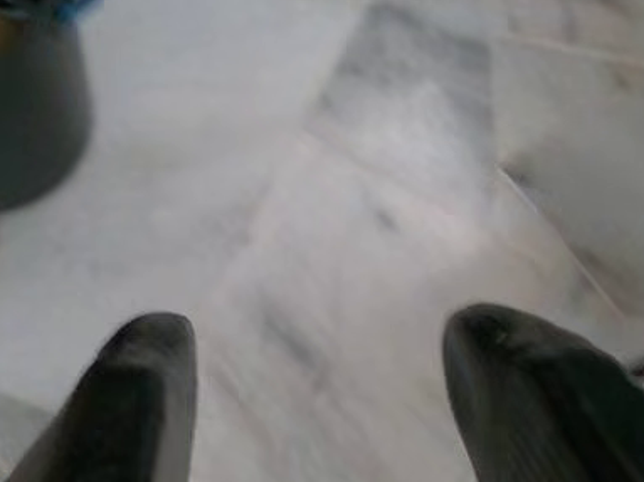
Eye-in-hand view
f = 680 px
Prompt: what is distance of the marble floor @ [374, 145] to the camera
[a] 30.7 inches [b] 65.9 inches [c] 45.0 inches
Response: a

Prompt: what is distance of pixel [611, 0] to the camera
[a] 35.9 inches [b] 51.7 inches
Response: a

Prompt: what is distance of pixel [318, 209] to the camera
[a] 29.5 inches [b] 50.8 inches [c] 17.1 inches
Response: a

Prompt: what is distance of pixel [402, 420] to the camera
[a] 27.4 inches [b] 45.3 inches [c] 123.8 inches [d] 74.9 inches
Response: a

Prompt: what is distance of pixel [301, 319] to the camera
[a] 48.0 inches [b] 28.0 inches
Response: b

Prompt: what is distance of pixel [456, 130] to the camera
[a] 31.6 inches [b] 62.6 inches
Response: a

